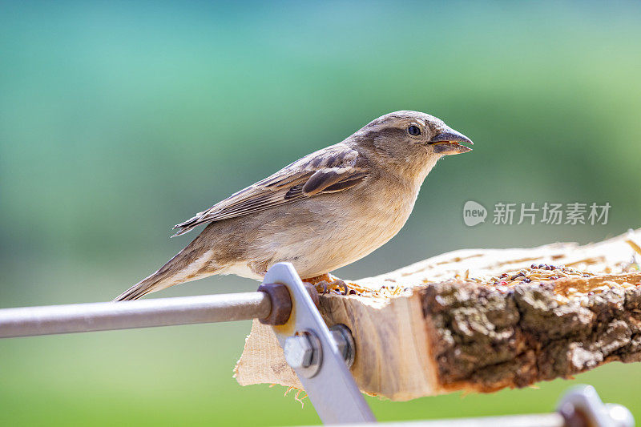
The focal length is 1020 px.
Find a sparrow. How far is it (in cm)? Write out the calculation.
Position in the image: (316, 207)
Edges: (117, 300), (463, 134)
Apparent size = sqrt((463 - 117)**2 + (300 - 134)**2) = 384 px
True size ~ 14.0 cm
Distance from the camera = focal length * true size / apparent size = 1020 * 14.0 / 384 = 37.2 cm
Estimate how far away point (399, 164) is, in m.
0.385
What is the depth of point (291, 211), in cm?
36.5
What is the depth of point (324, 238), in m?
0.357
